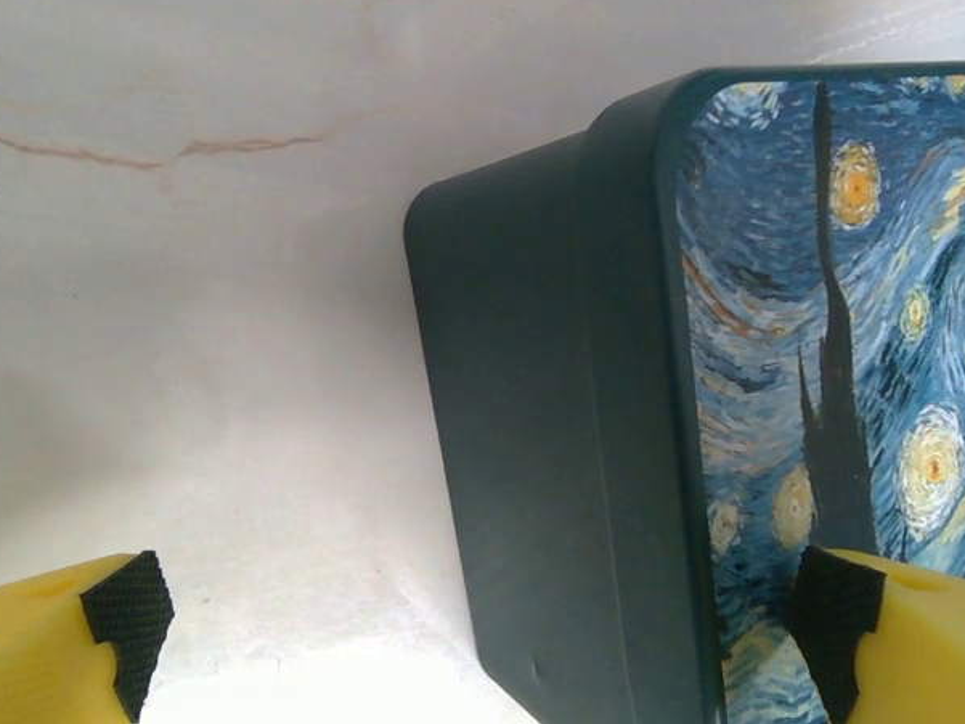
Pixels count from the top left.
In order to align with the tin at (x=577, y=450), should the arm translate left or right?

My answer: right.

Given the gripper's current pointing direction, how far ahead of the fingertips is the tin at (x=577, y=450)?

Still 13 millimeters.

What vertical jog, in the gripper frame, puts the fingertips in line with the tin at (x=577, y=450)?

Roughly 15 millimeters up.

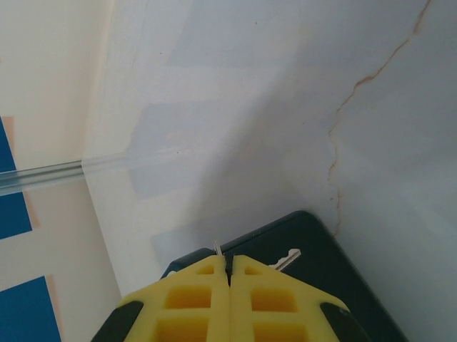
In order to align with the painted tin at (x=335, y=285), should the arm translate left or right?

My answer: right.

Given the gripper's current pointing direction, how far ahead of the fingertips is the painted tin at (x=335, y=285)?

Still 21 millimeters.

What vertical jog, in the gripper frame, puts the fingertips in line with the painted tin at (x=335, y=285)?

Roughly 31 millimeters down.

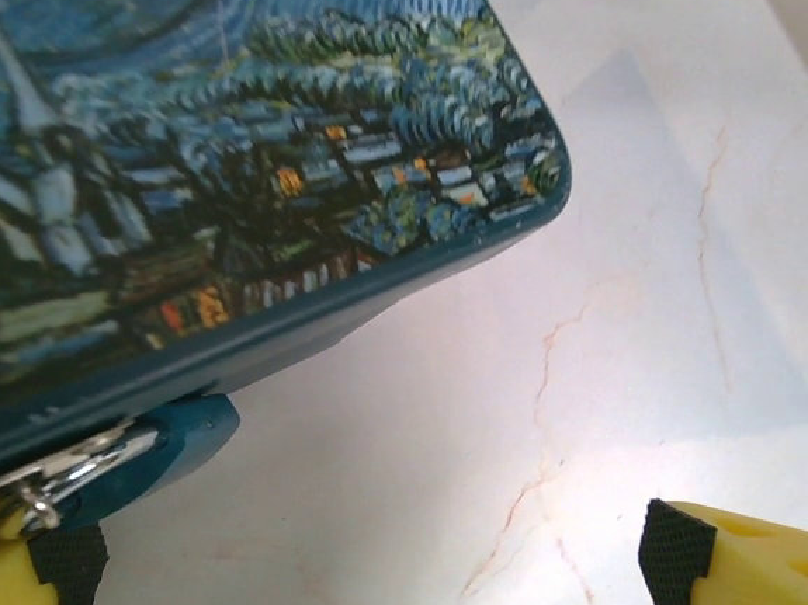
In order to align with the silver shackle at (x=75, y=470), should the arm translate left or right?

My answer: left.

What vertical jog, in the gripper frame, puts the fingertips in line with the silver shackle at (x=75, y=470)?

Roughly 29 millimeters up.

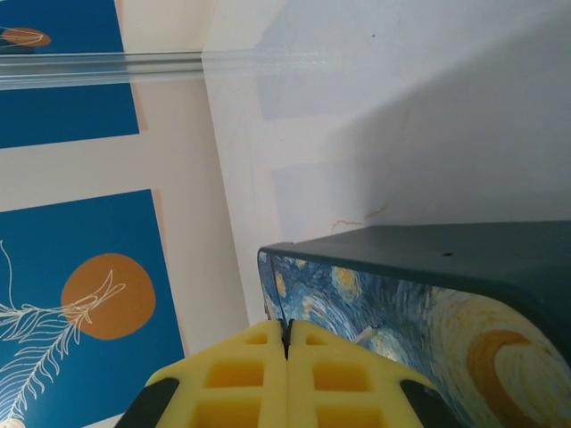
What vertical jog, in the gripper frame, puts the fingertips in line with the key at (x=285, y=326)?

Roughly 9 millimeters up.

